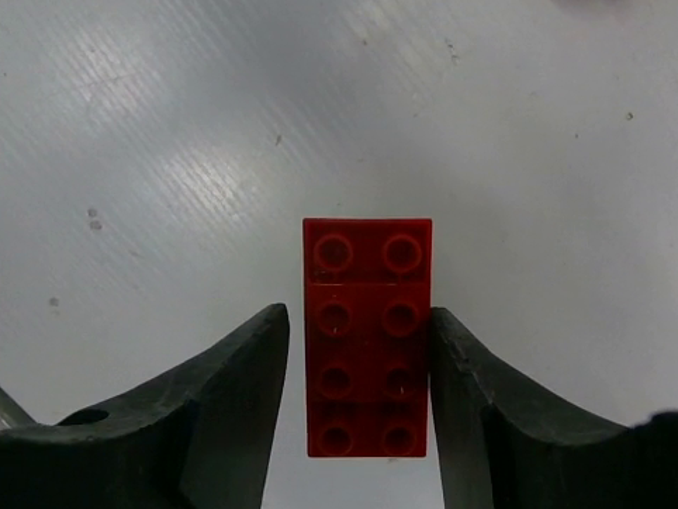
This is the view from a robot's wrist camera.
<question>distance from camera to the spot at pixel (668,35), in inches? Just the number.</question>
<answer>8.1</answer>
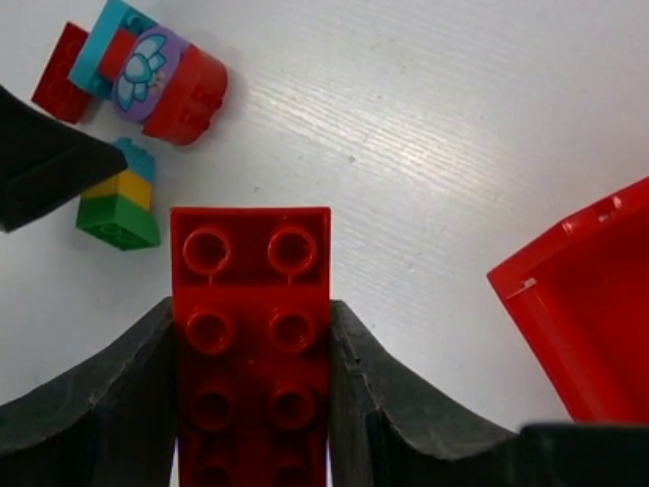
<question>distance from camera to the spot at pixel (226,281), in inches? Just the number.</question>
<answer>5.0</answer>
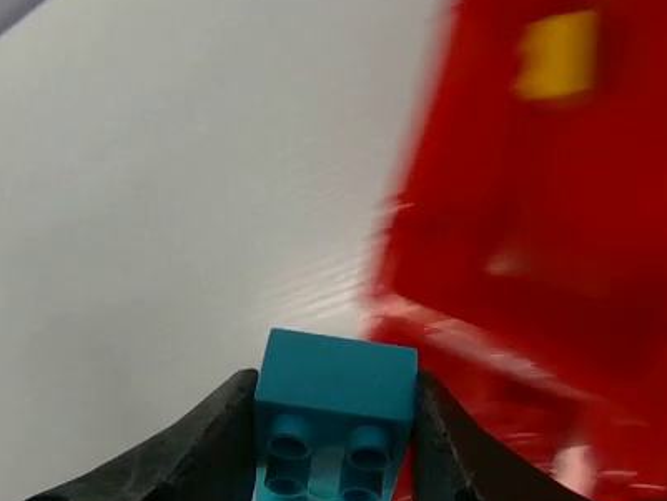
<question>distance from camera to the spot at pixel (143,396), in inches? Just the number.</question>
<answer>17.3</answer>
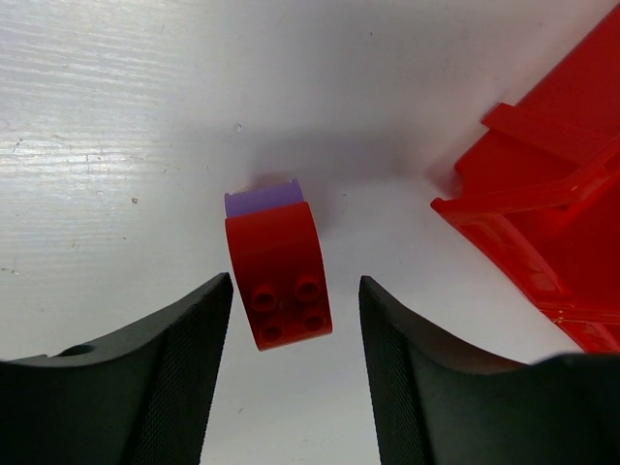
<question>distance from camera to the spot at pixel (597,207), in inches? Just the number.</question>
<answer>9.4</answer>
